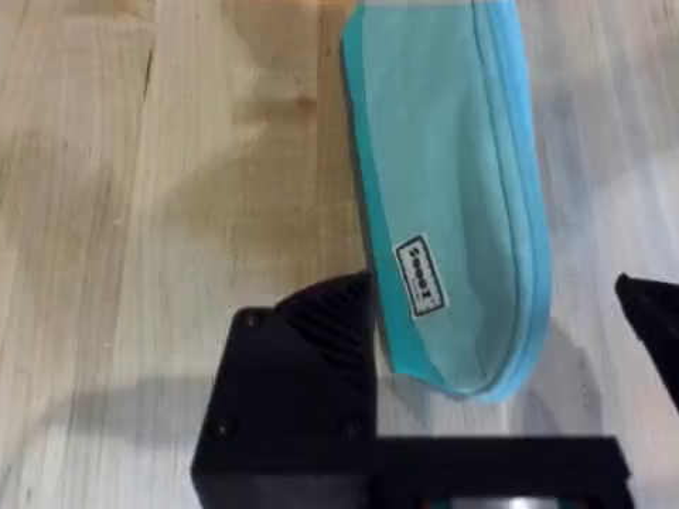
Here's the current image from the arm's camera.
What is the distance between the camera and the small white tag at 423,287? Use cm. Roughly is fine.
Roughly 23 cm from the viewpoint.
